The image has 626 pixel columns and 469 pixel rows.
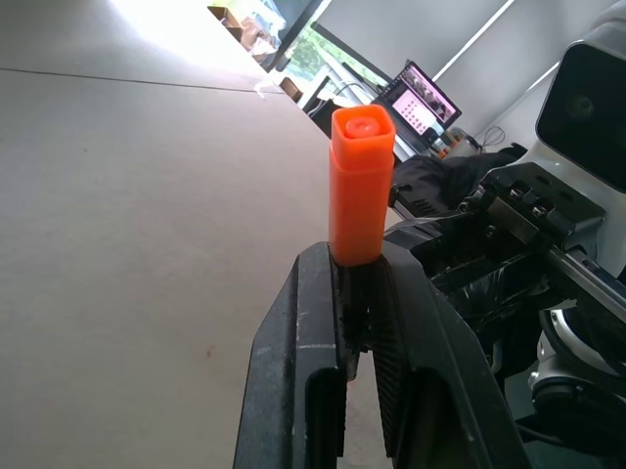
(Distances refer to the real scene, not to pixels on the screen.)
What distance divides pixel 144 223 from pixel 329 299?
18.4 centimetres

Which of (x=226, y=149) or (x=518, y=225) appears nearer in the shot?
(x=518, y=225)

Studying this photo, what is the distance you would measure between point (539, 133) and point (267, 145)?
32.1 centimetres

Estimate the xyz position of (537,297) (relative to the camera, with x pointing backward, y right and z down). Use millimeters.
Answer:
(-138, 81, 22)

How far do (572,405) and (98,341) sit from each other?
0.315m

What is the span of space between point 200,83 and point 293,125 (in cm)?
15.8

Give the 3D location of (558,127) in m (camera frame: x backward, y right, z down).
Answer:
(-0.134, 0.087, -0.038)

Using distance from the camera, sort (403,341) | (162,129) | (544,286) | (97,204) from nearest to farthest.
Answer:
(403,341) < (544,286) < (97,204) < (162,129)

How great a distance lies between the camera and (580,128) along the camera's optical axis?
13.0cm

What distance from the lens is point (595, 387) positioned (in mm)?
270

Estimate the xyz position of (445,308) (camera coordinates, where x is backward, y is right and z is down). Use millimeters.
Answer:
(-71, 24, 13)

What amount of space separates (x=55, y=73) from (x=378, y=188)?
0.922ft

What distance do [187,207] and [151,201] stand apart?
26mm

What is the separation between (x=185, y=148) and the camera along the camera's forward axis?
1.009 ft

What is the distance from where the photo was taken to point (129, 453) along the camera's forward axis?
0.460 feet

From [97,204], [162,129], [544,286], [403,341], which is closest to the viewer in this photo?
[403,341]

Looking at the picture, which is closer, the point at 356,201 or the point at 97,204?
the point at 356,201

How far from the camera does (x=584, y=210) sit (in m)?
0.138

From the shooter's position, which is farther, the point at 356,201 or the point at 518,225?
the point at 518,225

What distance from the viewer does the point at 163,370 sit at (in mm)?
172

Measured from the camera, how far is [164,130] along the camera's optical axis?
0.304 meters

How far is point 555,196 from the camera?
142 mm

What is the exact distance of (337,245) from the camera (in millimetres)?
82
